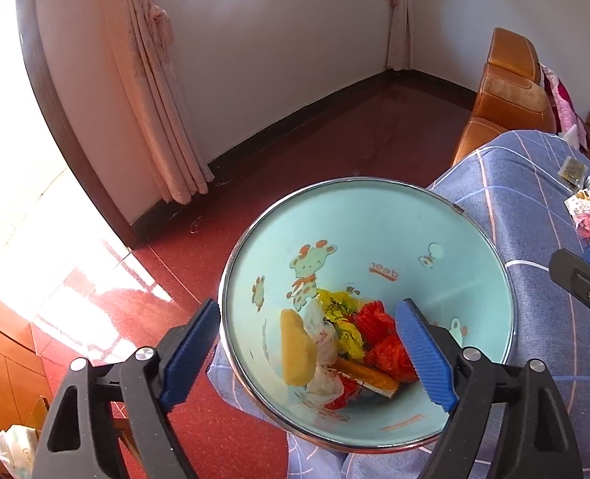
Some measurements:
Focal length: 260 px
foreground pick, pixel (150, 41) vs pixel (430, 39): pixel (150, 41)
pixel (452, 278) depth from viewpoint (inches): 9
pixel (241, 198) range from camera (inches): 43
pixel (289, 264) z-depth (inches): 11
pixel (406, 87) observed depth (inches): 76
